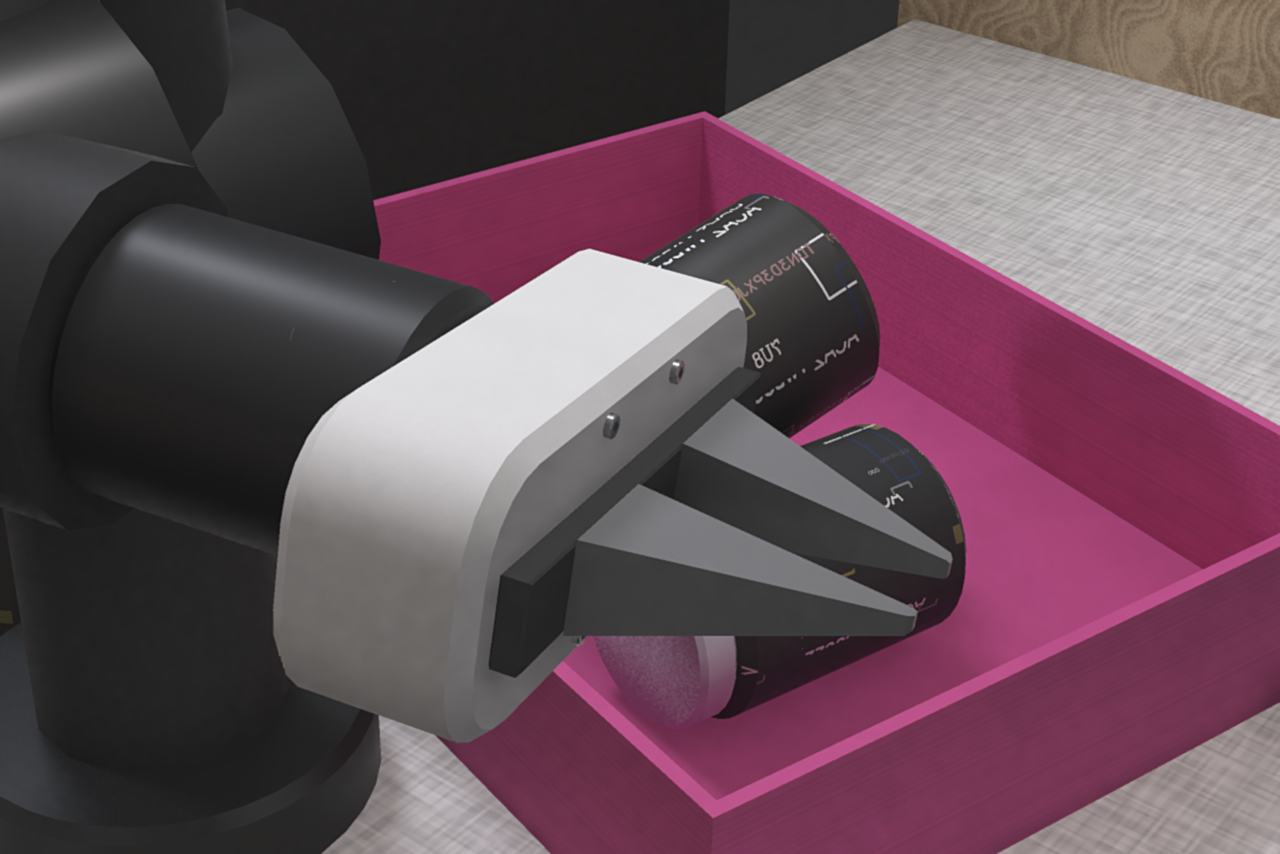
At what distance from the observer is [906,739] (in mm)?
635

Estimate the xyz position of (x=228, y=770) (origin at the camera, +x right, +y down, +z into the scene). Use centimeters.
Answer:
(-12.8, 10.7, 66.9)

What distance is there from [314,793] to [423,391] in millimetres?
316

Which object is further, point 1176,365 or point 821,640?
point 1176,365

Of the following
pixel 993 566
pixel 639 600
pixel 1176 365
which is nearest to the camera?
pixel 639 600

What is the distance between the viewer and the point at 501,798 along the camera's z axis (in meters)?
0.710

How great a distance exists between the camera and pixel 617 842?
0.649 meters

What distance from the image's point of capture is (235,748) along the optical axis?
67.7cm

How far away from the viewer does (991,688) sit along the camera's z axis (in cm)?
65.0

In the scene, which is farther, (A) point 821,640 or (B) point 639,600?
(A) point 821,640

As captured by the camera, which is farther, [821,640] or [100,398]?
[821,640]

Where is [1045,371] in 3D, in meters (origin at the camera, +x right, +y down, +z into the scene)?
(0.165, -0.023, 0.871)

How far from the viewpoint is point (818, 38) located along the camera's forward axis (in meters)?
3.664

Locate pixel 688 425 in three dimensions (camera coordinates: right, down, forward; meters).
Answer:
(0.010, 0.000, 0.439)

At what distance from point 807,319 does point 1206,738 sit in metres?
0.201

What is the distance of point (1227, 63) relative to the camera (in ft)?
4.025

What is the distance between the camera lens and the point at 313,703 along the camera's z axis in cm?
69.8

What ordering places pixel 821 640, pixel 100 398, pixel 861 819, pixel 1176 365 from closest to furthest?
1. pixel 100 398
2. pixel 861 819
3. pixel 821 640
4. pixel 1176 365

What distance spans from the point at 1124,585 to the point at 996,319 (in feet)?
0.427

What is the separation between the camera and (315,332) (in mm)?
415

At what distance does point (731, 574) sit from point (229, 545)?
11.47 inches

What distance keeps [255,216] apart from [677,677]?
22.1 centimetres

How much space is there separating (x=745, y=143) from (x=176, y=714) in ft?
1.459
